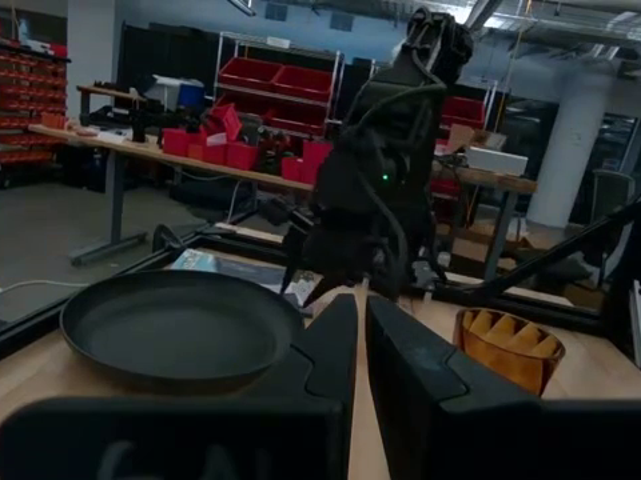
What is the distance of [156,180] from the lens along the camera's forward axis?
166.19 inches

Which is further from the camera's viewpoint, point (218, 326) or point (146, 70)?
point (146, 70)

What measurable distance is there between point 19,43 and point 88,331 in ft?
15.255

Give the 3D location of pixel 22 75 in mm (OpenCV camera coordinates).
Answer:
(-2793, -1543, 4069)

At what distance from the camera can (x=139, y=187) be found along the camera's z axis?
442.2cm

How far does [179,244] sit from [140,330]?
272 millimetres

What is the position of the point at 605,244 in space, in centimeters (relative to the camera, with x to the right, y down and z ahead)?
(49.2, 0.8, 73.2)

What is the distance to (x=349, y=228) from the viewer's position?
1.450 feet

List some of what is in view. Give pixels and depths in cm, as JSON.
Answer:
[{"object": "plate", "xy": [182, 327], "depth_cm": 50.0}]

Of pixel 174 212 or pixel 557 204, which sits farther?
pixel 557 204

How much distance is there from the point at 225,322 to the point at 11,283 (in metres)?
2.438

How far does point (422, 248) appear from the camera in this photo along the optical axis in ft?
2.389

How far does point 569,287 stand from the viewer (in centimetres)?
236.0

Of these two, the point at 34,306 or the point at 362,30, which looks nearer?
the point at 34,306

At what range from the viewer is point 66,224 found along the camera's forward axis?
3.469m

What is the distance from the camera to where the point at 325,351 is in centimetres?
7.3

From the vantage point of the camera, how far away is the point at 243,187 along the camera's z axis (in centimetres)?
341.8

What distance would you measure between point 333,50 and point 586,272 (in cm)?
369.1
